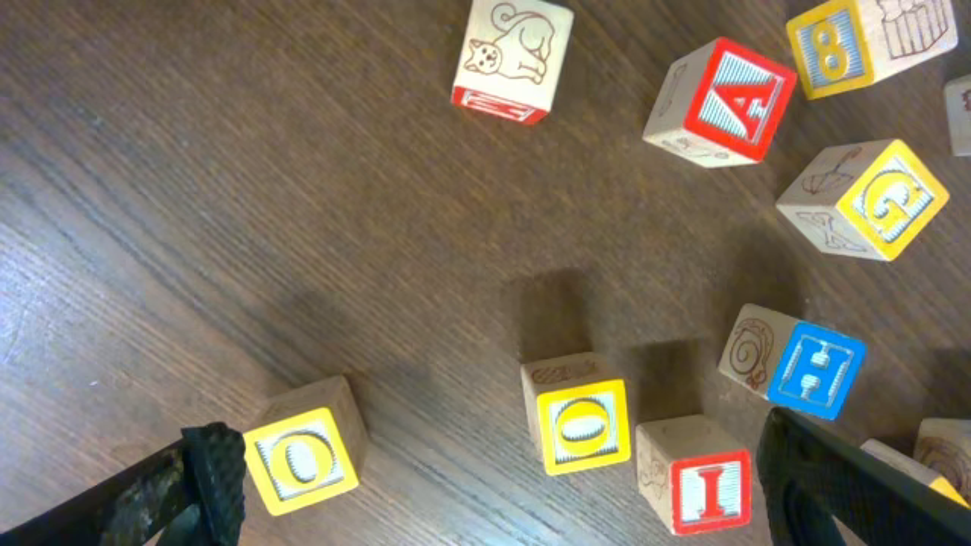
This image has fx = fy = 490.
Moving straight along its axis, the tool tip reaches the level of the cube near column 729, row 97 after 0.096 m.
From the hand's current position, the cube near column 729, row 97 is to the right.
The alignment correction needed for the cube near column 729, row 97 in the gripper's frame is 0.079 m to the right and 0.054 m up.
